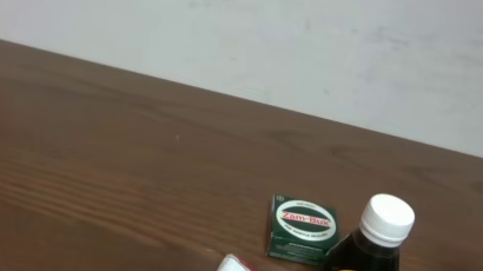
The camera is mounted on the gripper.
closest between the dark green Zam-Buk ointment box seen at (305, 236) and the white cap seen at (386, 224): The white cap
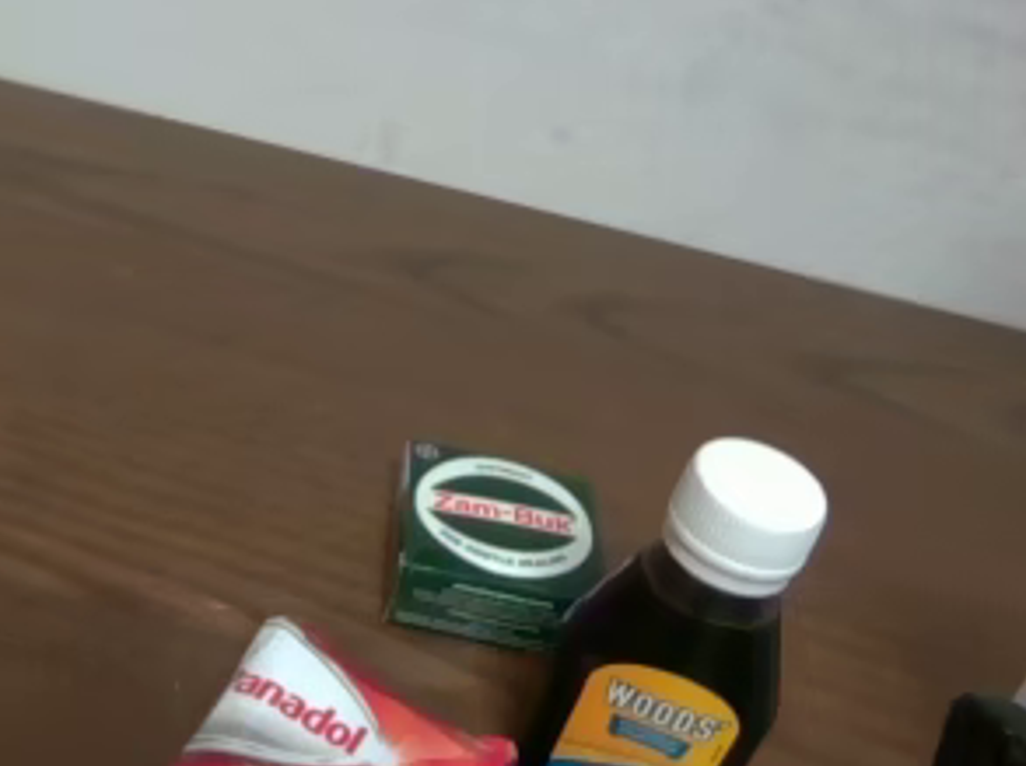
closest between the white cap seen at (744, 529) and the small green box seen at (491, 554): The white cap
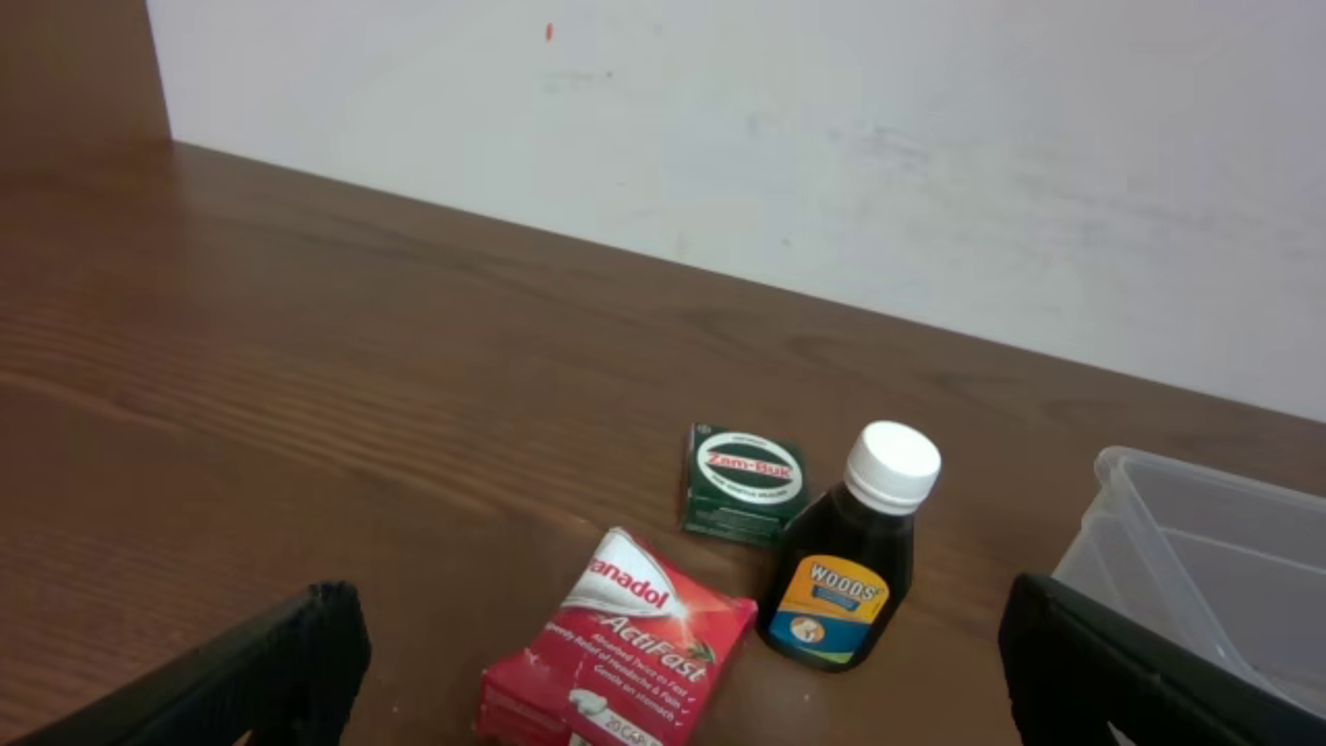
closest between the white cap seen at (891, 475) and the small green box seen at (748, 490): The white cap
